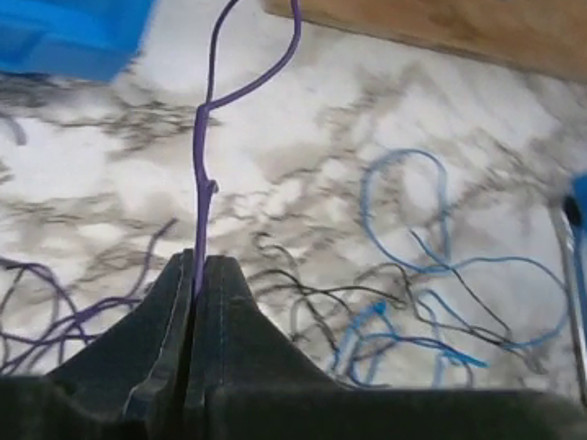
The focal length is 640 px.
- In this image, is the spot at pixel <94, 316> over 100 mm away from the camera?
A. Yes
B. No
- A. Yes
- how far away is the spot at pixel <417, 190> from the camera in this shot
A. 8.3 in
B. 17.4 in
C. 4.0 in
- B. 17.4 in
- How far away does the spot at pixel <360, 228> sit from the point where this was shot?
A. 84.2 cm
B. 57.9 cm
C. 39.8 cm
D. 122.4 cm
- C. 39.8 cm
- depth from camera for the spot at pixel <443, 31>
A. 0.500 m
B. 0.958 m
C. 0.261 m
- A. 0.500 m
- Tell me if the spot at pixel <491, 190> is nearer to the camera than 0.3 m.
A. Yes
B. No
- B. No
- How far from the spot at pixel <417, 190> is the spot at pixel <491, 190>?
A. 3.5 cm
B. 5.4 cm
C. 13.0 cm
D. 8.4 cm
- D. 8.4 cm
